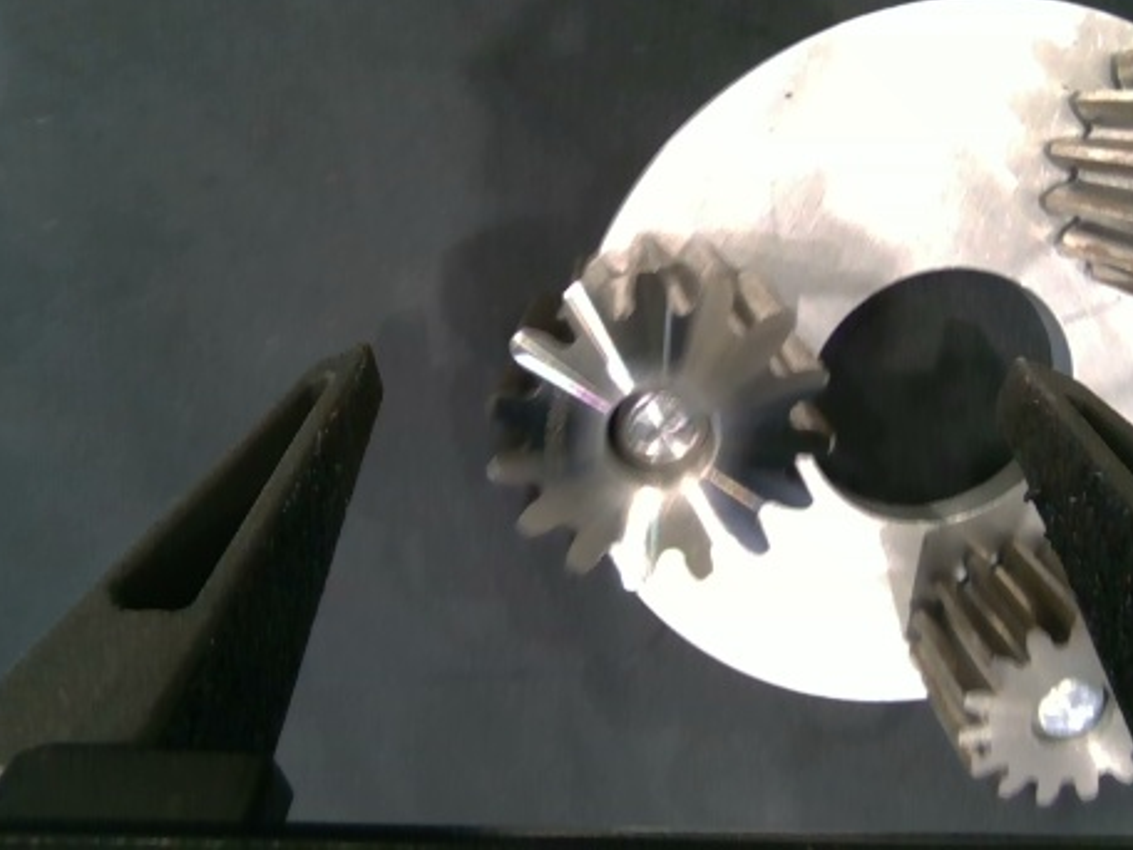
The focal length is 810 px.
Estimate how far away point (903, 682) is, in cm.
17.9
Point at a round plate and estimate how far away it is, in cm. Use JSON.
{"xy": [858, 175], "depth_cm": 14.0}
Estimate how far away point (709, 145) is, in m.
0.138
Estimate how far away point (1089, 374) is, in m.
0.157
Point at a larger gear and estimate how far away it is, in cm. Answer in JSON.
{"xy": [659, 438], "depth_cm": 12.1}
